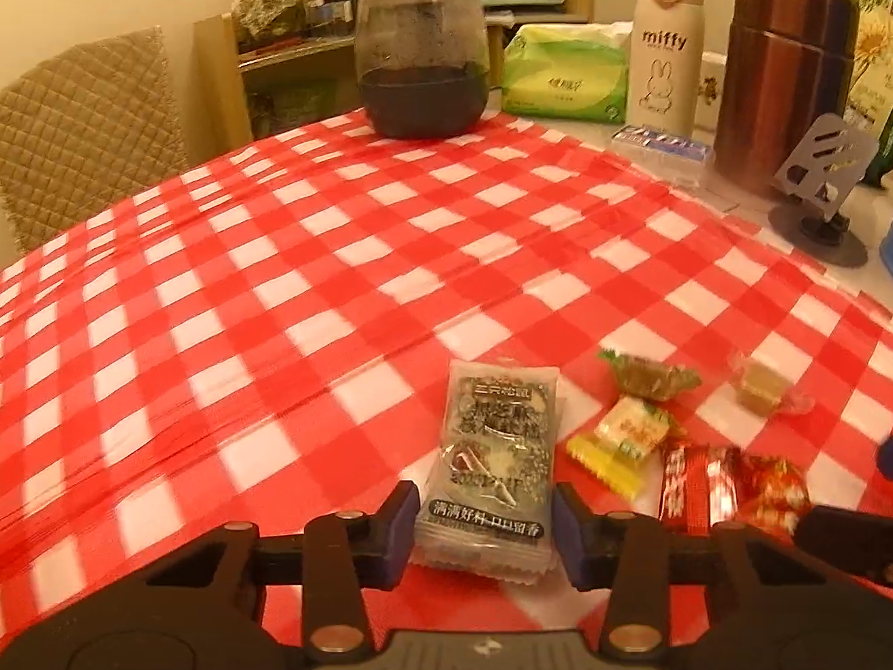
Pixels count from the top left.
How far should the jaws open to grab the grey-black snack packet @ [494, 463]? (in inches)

1.4 inches.

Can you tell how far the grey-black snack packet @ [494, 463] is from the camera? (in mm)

153 millimeters.

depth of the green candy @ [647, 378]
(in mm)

195 millimeters.

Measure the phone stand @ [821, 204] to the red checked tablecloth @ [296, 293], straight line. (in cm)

33.8 centimeters.

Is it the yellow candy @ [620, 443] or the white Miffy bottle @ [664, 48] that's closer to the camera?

The yellow candy.

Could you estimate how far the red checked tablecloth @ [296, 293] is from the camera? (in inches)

10.4 inches.

